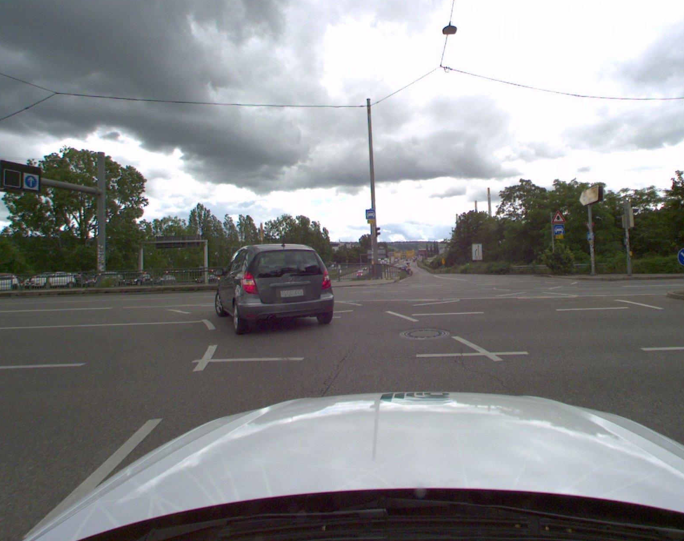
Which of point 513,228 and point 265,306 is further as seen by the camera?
point 513,228

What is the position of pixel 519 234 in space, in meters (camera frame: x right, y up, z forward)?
(17.67, 3.46, 39.13)

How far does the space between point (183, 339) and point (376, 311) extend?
3.77m

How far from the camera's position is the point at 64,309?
48.5 ft

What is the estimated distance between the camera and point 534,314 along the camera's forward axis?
7981 millimetres

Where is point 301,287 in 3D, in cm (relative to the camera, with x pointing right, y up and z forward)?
(-62, -28, 752)

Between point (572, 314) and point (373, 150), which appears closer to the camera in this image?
point (572, 314)

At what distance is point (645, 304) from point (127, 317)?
12.0m

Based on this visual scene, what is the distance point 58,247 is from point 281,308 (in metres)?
69.2

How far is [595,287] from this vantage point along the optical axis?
12.9m

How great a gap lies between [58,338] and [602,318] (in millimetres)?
9919

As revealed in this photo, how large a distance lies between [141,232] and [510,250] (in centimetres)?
6503

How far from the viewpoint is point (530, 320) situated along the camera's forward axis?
7260 millimetres

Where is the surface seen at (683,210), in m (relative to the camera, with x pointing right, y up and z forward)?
(25.37, 4.32, 27.35)

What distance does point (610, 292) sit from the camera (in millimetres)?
11024

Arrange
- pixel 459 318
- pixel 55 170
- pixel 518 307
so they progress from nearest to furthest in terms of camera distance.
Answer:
1. pixel 459 318
2. pixel 518 307
3. pixel 55 170

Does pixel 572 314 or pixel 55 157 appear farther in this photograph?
pixel 55 157

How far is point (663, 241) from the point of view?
26.4 m

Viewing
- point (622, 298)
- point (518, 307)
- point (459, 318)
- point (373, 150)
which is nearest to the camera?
point (459, 318)

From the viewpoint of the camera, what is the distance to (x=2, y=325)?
37.1 ft

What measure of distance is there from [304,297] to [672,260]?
26956 mm

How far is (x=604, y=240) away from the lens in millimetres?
30685

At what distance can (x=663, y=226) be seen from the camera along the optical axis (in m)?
32.6
